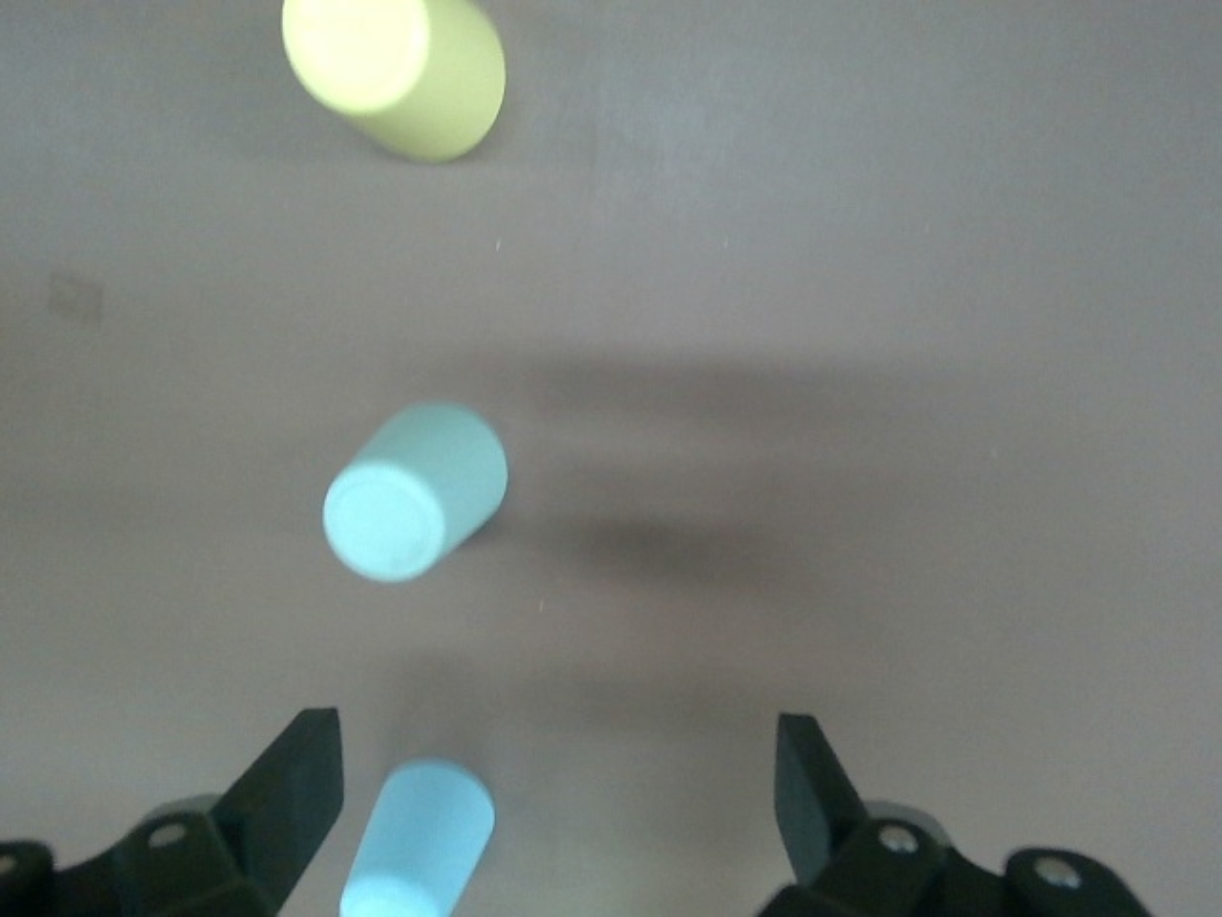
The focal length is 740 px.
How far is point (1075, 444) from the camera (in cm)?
37.1
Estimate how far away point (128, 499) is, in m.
0.43
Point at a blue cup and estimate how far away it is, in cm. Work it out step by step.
Position in the image: (417, 841)
Edges: (367, 828), (474, 870)
Apparent size = √((474 - 367)² + (870 - 828)²) = 115 px
Actual size ≈ 6.7 cm
Distance = focal length × actual size / apparent size = 740 × 6.7 / 115 = 43.1 cm
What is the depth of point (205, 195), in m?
0.37
